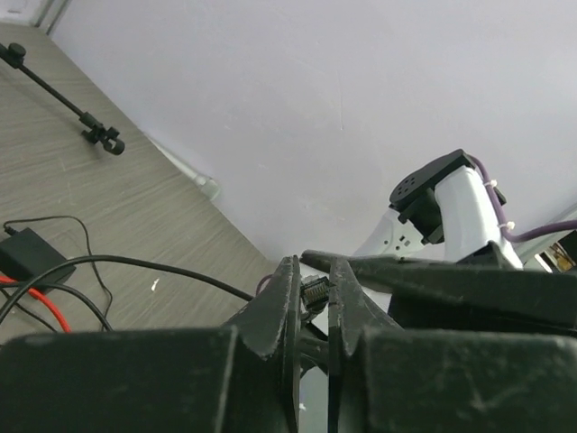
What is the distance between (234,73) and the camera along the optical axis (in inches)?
31.35

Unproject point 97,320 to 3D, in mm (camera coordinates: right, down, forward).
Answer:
(-236, 130, 500)

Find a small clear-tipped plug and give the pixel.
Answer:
(314, 292)

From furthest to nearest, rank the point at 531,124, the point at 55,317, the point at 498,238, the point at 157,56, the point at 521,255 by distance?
the point at 157,56
the point at 521,255
the point at 531,124
the point at 55,317
the point at 498,238

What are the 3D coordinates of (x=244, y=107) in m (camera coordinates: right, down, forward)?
(-0.089, -0.224, 0.815)

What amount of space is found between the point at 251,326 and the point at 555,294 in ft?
0.47

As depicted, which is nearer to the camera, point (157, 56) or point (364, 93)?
point (364, 93)

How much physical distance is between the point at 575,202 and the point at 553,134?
0.14 meters

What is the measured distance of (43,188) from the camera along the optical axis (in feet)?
1.89

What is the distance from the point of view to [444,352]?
0.03 meters

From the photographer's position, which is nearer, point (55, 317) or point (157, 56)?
point (55, 317)

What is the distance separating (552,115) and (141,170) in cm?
76.4

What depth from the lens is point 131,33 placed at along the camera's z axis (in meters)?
0.82

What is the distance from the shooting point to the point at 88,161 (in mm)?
676

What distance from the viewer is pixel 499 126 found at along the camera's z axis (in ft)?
2.28

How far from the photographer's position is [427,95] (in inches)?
28.05

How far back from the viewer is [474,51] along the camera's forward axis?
2.192 ft

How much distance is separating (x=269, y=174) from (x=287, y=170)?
4.2cm
